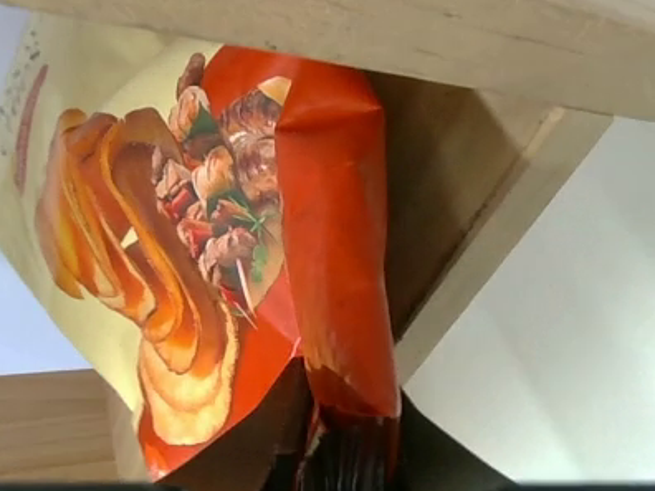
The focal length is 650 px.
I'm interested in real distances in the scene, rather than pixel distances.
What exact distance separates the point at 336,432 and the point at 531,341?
313mm

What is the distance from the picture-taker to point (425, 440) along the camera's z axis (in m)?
0.09

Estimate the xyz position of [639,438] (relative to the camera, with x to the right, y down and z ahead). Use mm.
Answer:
(161, 99, 321)

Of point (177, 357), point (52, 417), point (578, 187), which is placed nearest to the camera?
point (177, 357)

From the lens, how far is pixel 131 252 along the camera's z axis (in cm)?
17.3

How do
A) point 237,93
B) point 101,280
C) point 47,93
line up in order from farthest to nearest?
1. point 47,93
2. point 101,280
3. point 237,93

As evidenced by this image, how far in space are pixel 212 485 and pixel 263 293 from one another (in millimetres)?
66

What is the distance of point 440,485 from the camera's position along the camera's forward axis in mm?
76

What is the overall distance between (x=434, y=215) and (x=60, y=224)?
120mm

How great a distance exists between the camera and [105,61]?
7.09 inches

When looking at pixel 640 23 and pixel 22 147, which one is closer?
pixel 640 23

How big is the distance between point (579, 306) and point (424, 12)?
30.9cm

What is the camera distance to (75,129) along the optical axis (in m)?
0.19

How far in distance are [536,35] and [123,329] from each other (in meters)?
0.14

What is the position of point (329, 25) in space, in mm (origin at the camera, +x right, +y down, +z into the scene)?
(0, -27, 81)

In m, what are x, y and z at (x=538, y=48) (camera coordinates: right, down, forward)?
(0.031, -0.028, 0.095)

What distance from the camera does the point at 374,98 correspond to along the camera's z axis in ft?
0.38

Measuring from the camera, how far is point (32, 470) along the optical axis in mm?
392

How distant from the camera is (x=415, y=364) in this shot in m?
0.16

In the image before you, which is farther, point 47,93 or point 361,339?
point 47,93

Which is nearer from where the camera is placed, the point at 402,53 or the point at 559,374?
the point at 402,53

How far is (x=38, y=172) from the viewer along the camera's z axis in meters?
0.21

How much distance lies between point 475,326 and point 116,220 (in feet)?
1.00
